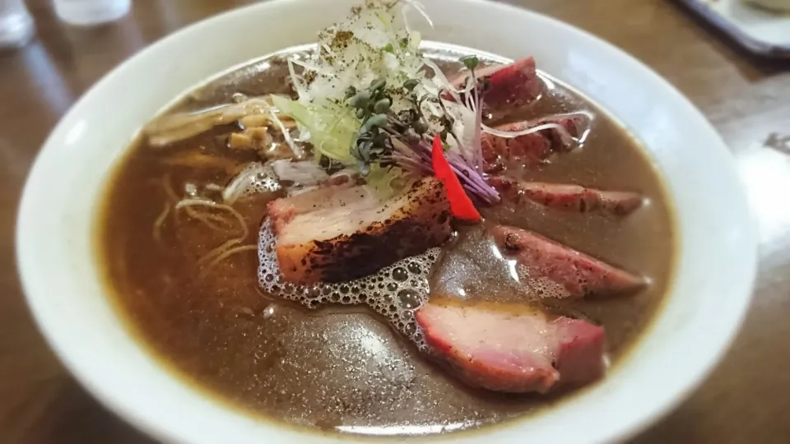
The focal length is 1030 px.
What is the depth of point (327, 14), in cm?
44.6
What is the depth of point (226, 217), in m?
0.356
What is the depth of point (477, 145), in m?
0.366
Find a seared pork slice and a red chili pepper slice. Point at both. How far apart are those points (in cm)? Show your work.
Seared pork slice: pixel (512, 345), depth ≈ 31.2 cm
Red chili pepper slice: pixel (452, 184), depth ≈ 34.7 cm
Difference across the image ≈ 5.3 cm
Depth difference = 34.7 − 31.2 = 3.5 cm
Total distance = √(difference across the image² + depth difference²) = √(5.3² + 3.5²) = 6.4 cm
